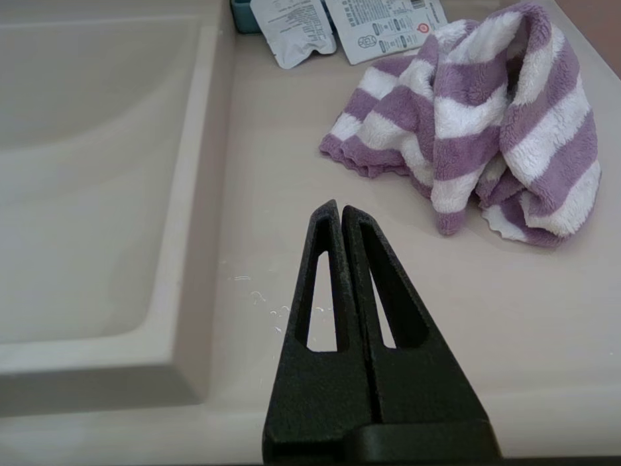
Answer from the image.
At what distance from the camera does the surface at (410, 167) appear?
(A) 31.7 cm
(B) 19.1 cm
(A) 31.7 cm
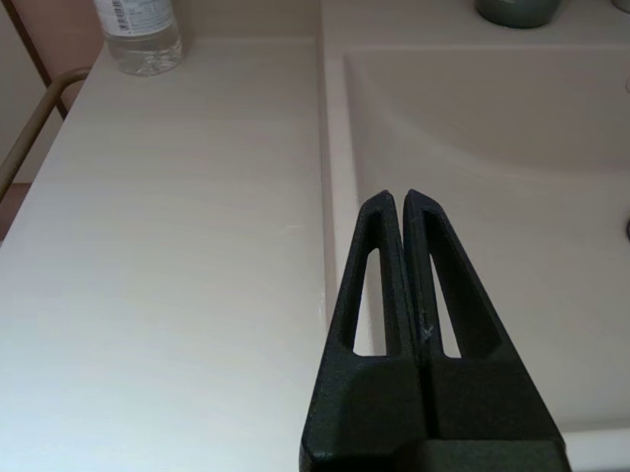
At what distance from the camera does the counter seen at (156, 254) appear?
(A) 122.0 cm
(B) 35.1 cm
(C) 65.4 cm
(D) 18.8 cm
(B) 35.1 cm
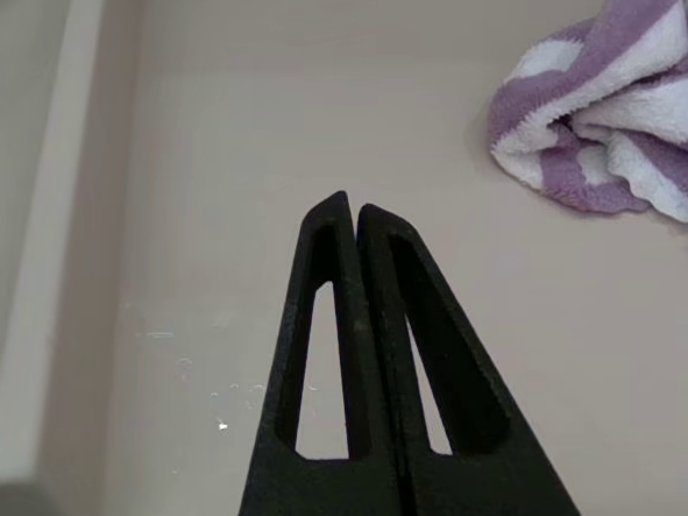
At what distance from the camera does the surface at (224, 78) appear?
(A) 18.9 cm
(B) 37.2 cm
(B) 37.2 cm
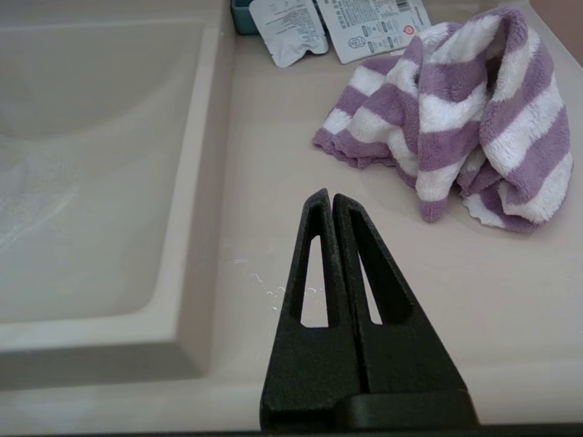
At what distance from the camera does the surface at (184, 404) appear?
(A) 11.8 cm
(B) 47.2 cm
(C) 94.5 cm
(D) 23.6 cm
(D) 23.6 cm
